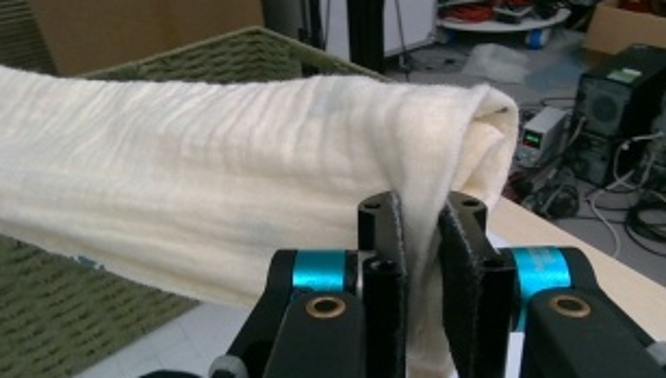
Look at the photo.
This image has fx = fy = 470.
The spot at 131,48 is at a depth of 174.7 cm.
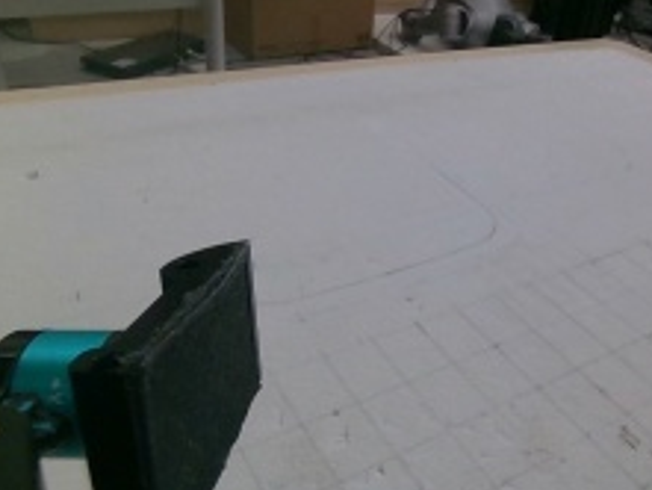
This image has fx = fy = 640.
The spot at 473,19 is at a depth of 243.9 cm.
